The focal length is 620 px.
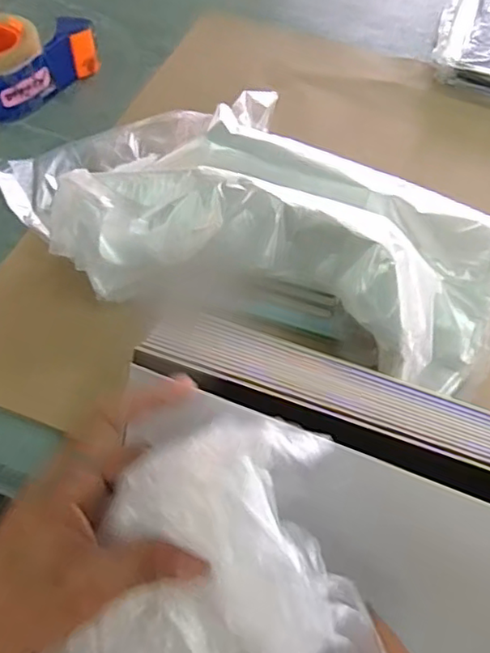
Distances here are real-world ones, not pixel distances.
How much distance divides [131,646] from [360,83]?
0.673m

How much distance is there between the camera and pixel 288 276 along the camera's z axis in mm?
474

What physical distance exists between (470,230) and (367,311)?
0.124 m

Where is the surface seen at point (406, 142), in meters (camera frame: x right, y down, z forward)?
(0.182, -0.210, 0.684)

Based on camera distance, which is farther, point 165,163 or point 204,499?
point 165,163

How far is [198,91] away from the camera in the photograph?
2.376ft

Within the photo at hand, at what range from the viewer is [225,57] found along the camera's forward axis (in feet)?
2.485

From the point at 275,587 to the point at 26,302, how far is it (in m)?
0.395

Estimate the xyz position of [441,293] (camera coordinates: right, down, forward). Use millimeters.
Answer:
(159, -29, 502)

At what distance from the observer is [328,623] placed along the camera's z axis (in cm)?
23.9

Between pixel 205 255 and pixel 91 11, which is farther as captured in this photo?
pixel 91 11

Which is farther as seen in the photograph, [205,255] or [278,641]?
[205,255]

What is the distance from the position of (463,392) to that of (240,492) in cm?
31.2

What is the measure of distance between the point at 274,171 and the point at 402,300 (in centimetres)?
14.4

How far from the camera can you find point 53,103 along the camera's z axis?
2.296 feet

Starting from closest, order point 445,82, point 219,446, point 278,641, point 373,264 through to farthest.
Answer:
point 278,641 → point 219,446 → point 373,264 → point 445,82

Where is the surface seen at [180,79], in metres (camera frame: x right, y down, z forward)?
(-0.079, -0.303, 0.733)

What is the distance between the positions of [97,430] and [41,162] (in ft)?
1.423

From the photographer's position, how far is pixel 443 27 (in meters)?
0.821

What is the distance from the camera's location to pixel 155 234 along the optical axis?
19.01 inches

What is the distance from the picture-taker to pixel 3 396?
0.517 m

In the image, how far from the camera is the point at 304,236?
0.460m

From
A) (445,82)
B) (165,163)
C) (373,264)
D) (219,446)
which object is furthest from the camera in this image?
(445,82)
